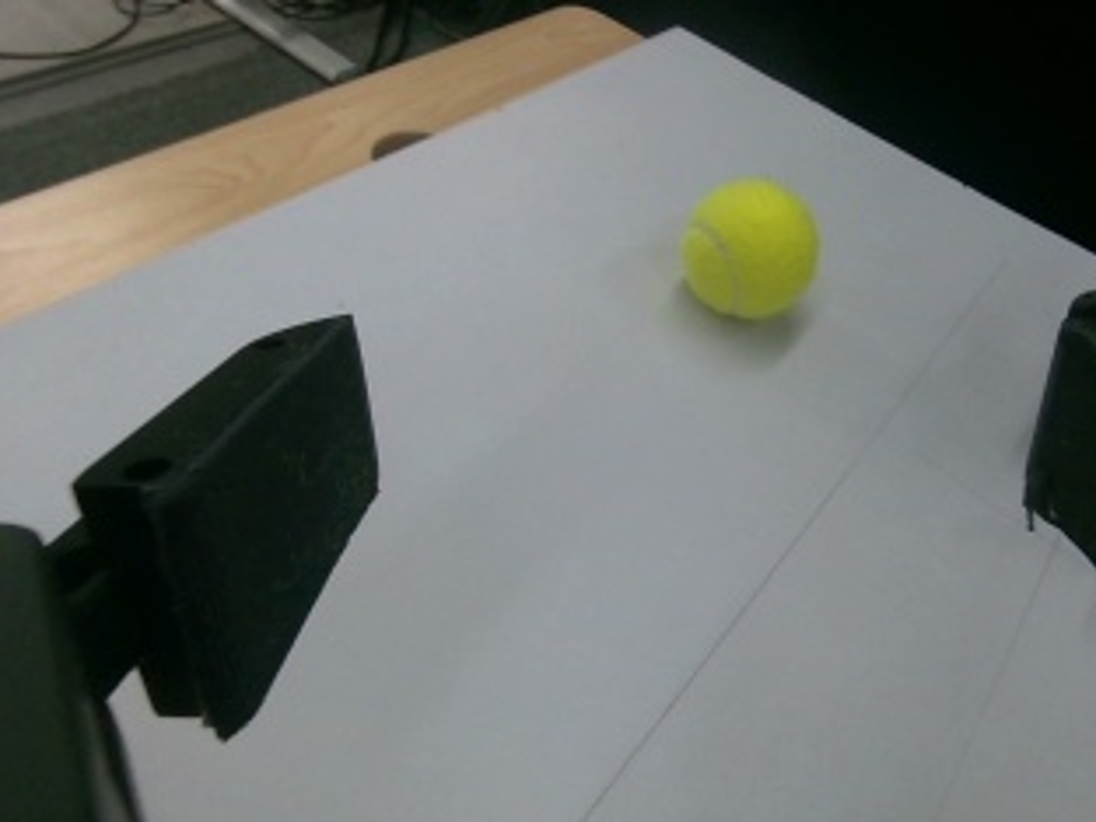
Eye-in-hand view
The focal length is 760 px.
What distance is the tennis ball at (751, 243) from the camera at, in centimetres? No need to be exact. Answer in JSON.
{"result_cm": 35}
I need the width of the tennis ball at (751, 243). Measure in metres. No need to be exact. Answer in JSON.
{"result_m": 0.06}
